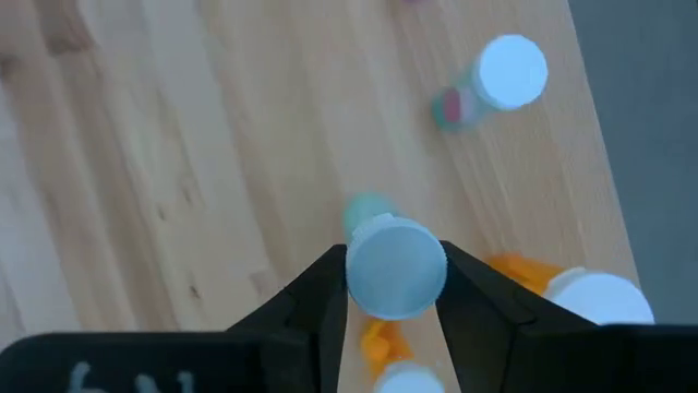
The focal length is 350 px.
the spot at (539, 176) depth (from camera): 19 cm.
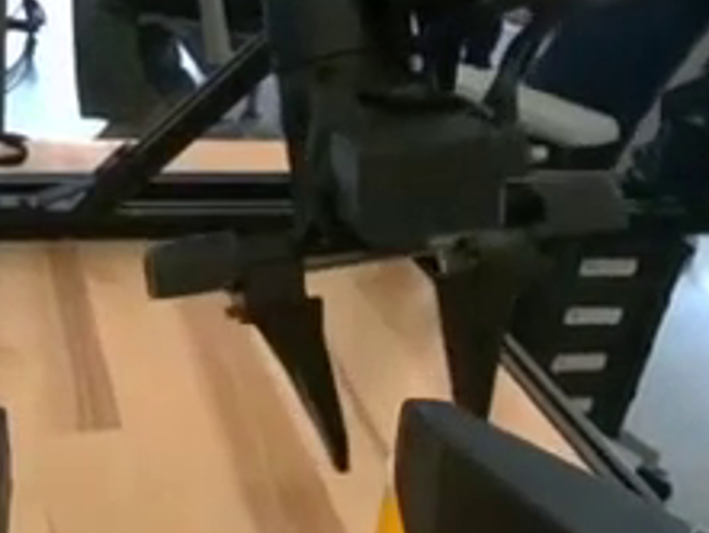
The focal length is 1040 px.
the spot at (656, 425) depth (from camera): 242 cm.
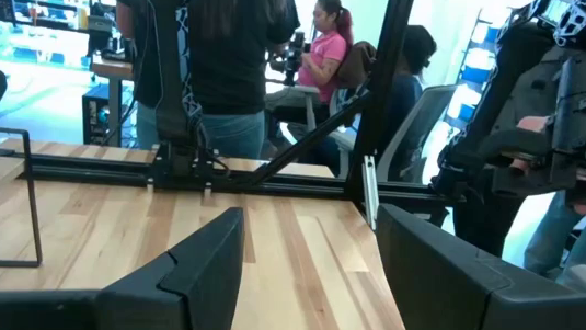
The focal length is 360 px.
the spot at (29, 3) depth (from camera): 334 cm.
